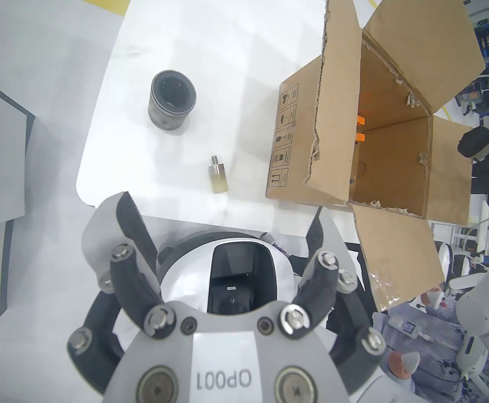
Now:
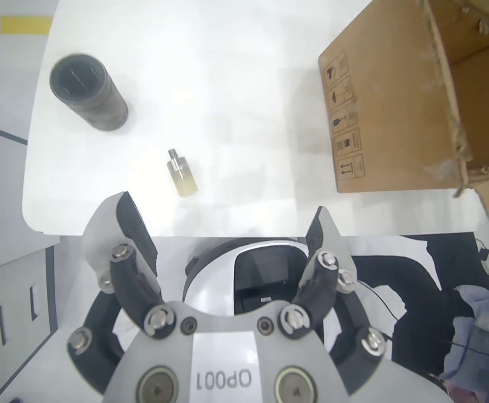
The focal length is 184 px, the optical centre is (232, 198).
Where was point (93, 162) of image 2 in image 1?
[149, 153]
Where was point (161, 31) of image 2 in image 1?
[215, 57]
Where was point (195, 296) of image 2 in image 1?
[172, 284]
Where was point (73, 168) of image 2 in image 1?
[131, 155]
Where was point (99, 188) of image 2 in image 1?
[151, 176]
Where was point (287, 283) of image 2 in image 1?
[249, 275]
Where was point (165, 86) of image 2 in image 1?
[213, 104]
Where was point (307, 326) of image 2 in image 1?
on the gripper
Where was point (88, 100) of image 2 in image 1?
[179, 113]
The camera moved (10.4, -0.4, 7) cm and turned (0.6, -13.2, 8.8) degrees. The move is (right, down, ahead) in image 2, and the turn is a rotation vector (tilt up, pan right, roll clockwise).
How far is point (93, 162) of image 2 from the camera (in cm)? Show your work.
In image 1: (149, 153)
Lens distortion: small
Corrected for the turn = (149, 153) rotated by (-0.6, 13.2, -8.8) degrees = (191, 167)
Disparity in x = 191 - 93 = 98 px
Pixels from centre = 191 - 232 = -41 px
Depth = (focal length * move right - pixels from centre * move ahead) / disparity = (184 * 10.4 - (-41) * 7) / 98 = (1913.6 - (-287)) / 98 = 2200.6 / 98 = 22.5 cm
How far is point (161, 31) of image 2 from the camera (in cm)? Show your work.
In image 1: (215, 57)
Lens distortion: too large to triangulate
Depth by eye: about 23.9 cm
